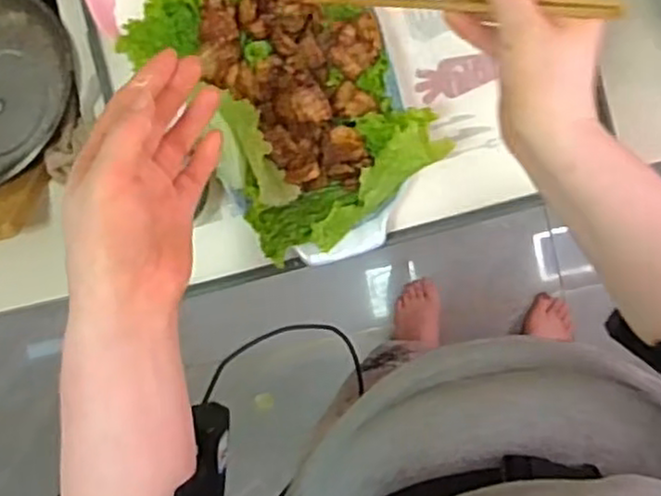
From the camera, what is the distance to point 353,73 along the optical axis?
0.618m

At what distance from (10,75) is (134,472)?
1.834 ft

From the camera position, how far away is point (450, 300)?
60.70 inches

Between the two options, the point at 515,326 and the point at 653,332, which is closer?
the point at 653,332

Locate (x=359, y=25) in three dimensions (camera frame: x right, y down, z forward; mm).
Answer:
(25, -190, 613)

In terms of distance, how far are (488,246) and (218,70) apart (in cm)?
98.5

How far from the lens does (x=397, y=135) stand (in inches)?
23.19

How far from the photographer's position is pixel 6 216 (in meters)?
0.672

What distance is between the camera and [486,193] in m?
0.641

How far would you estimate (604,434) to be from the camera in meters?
0.429

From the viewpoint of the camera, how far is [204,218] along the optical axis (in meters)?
0.661

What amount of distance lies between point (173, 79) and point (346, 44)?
0.232 meters

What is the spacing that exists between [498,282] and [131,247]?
1.208 metres

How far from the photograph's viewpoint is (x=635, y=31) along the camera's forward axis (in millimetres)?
627

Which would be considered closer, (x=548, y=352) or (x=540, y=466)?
(x=540, y=466)

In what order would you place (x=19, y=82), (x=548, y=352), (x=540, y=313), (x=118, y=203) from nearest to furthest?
(x=118, y=203) → (x=548, y=352) → (x=19, y=82) → (x=540, y=313)

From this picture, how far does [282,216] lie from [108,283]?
0.269m

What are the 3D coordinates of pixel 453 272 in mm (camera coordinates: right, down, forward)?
(268, 52, 1535)

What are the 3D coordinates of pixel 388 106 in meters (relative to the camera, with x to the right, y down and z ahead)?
(0.051, -0.122, 0.618)

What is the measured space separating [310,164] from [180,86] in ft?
0.677

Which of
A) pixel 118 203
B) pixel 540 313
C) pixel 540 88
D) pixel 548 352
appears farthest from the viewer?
pixel 540 313

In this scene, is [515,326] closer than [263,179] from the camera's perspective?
No

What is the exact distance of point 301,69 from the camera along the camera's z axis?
620 mm
